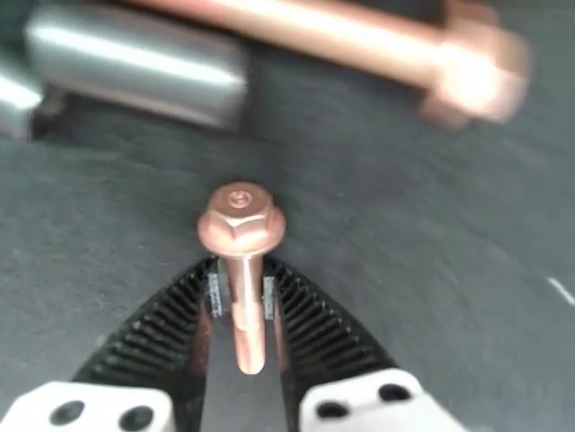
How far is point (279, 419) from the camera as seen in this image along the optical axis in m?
0.21

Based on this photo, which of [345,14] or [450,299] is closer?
[345,14]

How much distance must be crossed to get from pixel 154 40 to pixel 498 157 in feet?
0.25

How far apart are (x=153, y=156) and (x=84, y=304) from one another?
0.08 m

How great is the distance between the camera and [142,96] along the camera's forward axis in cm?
8.8

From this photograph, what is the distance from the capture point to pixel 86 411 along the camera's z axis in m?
0.07

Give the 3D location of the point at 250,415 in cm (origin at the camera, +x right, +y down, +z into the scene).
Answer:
(-1.5, 10.4, 20.8)

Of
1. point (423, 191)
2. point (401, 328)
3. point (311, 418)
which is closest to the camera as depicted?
point (311, 418)

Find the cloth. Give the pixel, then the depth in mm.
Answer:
(377, 198), 104 mm

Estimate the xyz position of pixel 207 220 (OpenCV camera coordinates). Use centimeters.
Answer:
(-1.7, 0.3, 9.8)

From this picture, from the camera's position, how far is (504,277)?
113 millimetres

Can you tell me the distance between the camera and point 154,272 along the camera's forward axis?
5.45 inches

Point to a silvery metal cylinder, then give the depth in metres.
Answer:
[136, 67], 0.083 metres

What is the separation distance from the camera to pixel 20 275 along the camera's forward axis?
15.2 cm

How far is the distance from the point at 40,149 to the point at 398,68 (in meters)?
0.09

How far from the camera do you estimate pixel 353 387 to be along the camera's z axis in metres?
0.07

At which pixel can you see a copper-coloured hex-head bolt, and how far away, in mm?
(241, 220), 94 mm

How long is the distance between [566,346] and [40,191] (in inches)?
6.62

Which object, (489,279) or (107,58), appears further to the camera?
(489,279)

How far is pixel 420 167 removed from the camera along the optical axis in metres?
0.10
